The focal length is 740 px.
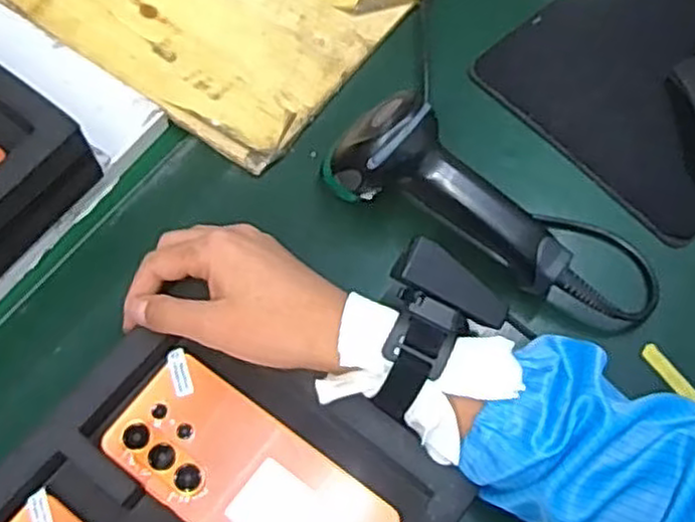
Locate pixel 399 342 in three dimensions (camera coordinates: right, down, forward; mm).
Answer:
(28, 45, 402)

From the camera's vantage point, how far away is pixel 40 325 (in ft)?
1.537

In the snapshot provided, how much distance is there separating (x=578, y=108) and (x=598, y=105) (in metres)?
0.015

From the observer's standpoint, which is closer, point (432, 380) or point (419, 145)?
point (432, 380)

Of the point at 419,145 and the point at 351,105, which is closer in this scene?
the point at 419,145

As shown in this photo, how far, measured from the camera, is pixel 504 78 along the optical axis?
1.875 feet

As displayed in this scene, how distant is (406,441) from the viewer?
416 mm

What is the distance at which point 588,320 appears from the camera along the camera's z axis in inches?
19.51

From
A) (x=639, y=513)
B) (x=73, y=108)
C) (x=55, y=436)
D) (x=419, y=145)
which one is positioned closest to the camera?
(x=639, y=513)

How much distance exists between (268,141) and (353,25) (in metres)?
0.121

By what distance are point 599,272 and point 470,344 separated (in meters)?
0.139

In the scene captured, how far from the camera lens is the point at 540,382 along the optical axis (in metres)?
0.396

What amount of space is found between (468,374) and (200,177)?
0.243 metres

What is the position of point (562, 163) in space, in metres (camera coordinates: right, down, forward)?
(0.155, -0.069, 0.548)

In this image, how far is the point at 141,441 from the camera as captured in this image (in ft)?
1.382

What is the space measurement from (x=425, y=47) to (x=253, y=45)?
12.9 cm

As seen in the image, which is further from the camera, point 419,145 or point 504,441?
point 419,145

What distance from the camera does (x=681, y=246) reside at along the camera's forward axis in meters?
0.518

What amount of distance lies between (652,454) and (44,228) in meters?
0.391

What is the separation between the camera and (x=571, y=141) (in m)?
0.556

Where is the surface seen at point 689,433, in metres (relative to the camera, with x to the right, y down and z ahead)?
(0.171, 0.087, 0.369)

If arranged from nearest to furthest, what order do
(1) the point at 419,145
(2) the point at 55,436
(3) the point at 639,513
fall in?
(3) the point at 639,513
(2) the point at 55,436
(1) the point at 419,145

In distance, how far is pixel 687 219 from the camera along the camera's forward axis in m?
0.526
